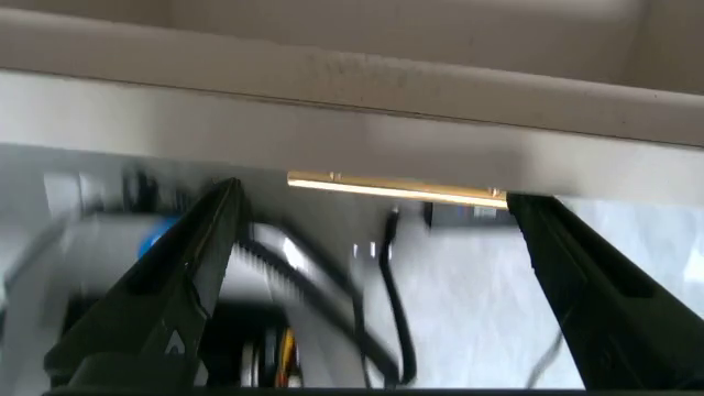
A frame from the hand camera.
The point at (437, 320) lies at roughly 79.9 centimeters from the camera.
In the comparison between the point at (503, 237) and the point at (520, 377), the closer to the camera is the point at (503, 237).
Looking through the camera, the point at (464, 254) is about 73.7 centimeters away.
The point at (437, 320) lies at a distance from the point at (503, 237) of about 23.9 centimeters.
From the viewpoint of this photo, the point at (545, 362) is 85.9 centimeters away.
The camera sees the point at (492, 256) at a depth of 74.0 centimeters.
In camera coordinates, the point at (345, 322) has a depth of 50.5 centimeters.
